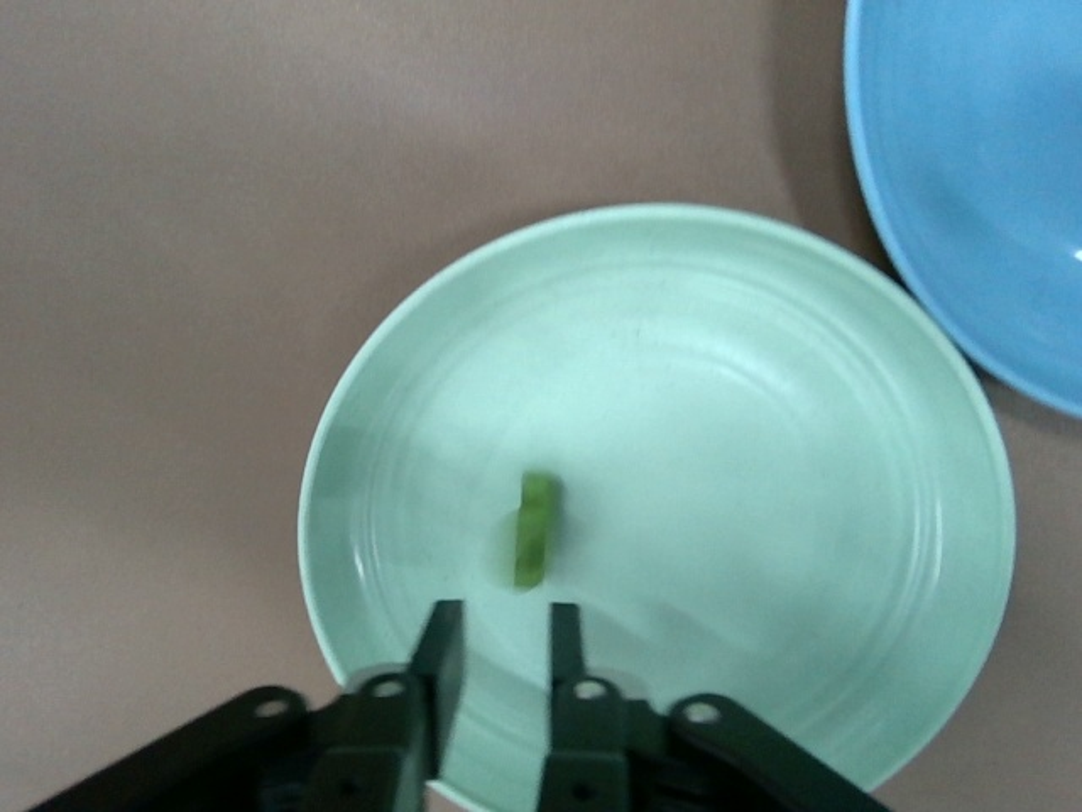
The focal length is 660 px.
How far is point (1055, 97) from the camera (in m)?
0.166
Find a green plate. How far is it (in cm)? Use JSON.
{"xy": [771, 444], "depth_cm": 19.5}
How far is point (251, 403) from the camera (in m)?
0.209
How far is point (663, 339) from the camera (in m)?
0.189
